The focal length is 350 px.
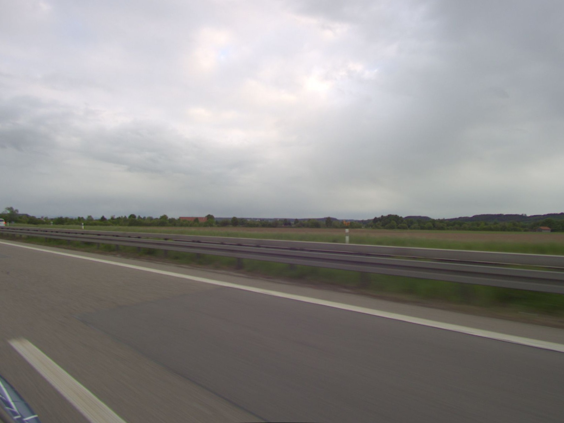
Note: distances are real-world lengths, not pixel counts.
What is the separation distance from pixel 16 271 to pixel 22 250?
8469 millimetres

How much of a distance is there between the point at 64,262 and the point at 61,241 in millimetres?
9392

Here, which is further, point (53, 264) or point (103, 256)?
point (103, 256)

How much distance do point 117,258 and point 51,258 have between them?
8.84 ft

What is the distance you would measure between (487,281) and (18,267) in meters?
12.6

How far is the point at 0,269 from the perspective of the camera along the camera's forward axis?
1033cm

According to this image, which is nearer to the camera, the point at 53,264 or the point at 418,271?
the point at 418,271

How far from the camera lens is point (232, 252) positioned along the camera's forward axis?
982 centimetres

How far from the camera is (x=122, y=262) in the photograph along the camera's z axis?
11785 millimetres

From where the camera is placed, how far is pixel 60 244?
1964 centimetres

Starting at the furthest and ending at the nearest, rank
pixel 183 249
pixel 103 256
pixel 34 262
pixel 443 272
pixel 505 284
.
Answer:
pixel 103 256
pixel 34 262
pixel 183 249
pixel 443 272
pixel 505 284

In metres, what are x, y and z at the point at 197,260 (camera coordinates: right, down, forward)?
(-2.72, 1.52, 11.33)

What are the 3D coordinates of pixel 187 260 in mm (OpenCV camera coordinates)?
(-3073, 1542, 11463)

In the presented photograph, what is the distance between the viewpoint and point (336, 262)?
7.58m

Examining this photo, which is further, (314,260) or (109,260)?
(109,260)

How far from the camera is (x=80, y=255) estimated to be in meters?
14.5

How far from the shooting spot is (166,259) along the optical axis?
1234cm

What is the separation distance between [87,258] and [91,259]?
0.52 m

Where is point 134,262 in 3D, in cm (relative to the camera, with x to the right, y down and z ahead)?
(-500, 167, 1196)

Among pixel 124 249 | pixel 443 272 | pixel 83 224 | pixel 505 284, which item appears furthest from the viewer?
pixel 83 224

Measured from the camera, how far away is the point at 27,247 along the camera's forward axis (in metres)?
18.2

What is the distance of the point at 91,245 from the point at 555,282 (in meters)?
19.0

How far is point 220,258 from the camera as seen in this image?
11.2 meters
